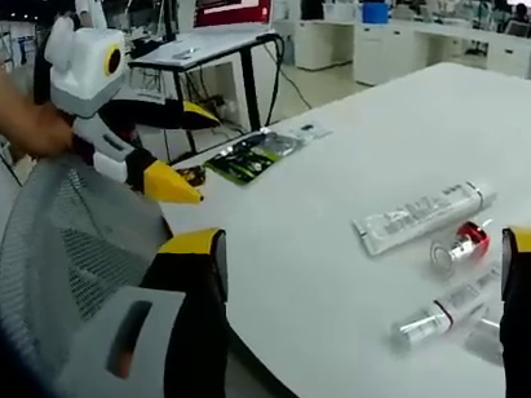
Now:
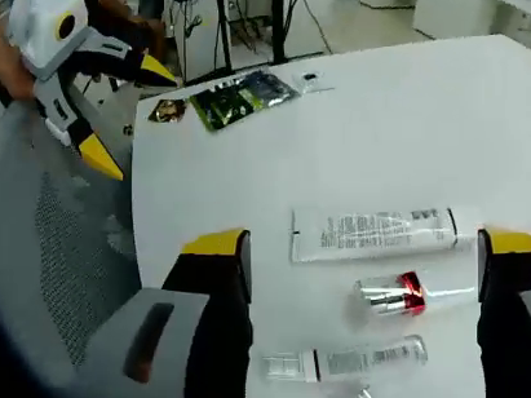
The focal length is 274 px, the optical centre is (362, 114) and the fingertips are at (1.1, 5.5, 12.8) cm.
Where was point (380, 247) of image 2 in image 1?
[433, 219]
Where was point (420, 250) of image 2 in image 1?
[461, 213]
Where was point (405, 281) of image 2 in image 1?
[466, 227]
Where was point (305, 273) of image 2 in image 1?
[386, 258]
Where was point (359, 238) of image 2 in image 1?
[415, 218]
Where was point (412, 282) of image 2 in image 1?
[471, 226]
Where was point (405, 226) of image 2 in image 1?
[445, 201]
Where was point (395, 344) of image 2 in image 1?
[486, 271]
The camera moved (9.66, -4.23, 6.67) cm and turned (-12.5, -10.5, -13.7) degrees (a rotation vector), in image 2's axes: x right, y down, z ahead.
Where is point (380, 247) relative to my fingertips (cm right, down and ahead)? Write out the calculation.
Same point in image 1: (433, 219)
Lens distortion: large, but it mostly cancels out here
With the camera's turn undone = (433, 219) rotated by (12.5, 10.5, 13.7) degrees = (462, 178)
Shift in x = 462 - 380 = 82 px
Pixels from centre = 462 - 362 = 100 px
Depth = (focal length * move right - pixels from centre * move ahead) / shift = (274 * 9.66 - 100 * 6.67) / 82 = (2646.84 - 667) / 82 = 1979.84 / 82 = 24.1 cm
Right of the camera ~ 1.7 cm
Down from the camera ~ 12.8 cm
From the fingertips = (right, down, depth) - fingertips = (1.7, 12.8, 24.1) - (1.1, 5.5, 12.8) = (0.6, 7.3, 11.3) cm
Would the fingertips close on that exact spot? no
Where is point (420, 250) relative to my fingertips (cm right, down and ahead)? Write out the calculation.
Same point in image 1: (461, 213)
Lens distortion: large, but it mostly cancels out here
With the camera's turn undone = (461, 213) rotated by (12.5, 10.5, 13.7) degrees = (493, 181)
Shift in x = 493 - 420 = 73 px
Pixels from centre = 493 - 362 = 131 px
Depth = (focal length * move right - pixels from centre * move ahead) / shift = (274 * 9.66 - 131 * 6.67) / 73 = (2646.84 - 873.77) / 73 = 1773.07 / 73 = 24.3 cm
Right of the camera ~ 5.7 cm
Down from the camera ~ 13.4 cm
From the fingertips = (right, down, depth) - fingertips = (5.7, 13.4, 24.3) - (1.1, 5.5, 12.8) = (4.6, 7.9, 11.5) cm
Would the fingertips close on that exact spot? no
